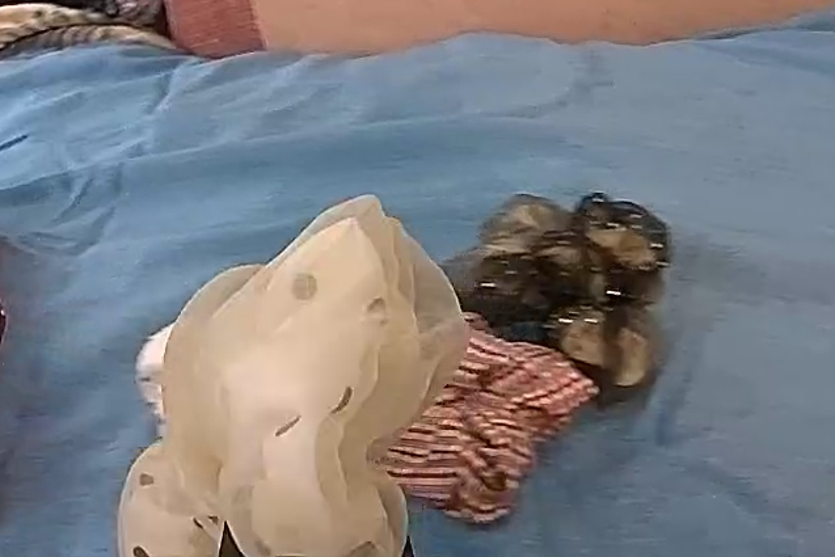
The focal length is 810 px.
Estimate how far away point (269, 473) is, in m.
0.104
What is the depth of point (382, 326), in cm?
11.0
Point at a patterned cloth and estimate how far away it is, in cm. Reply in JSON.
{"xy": [466, 454], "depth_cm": 27.6}
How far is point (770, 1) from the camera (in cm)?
56.1
